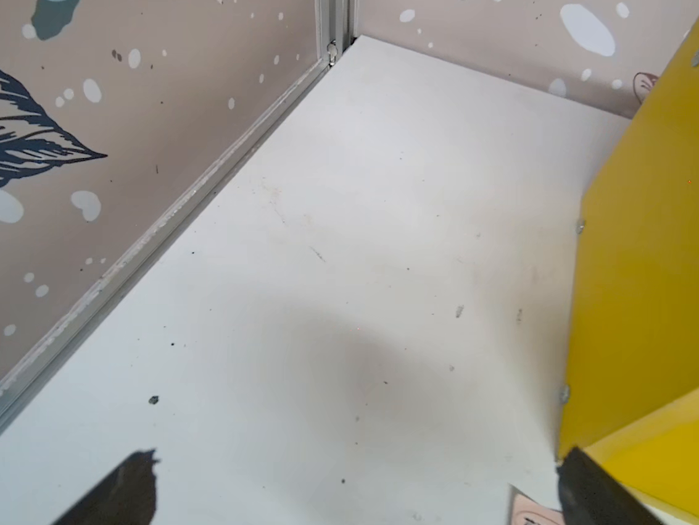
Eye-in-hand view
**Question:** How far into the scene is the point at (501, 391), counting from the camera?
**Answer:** 249mm

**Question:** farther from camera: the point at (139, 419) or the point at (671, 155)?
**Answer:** the point at (139, 419)

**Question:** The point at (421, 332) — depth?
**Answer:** 268mm

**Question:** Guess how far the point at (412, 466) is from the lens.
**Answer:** 228mm

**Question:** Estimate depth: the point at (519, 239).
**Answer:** 308mm

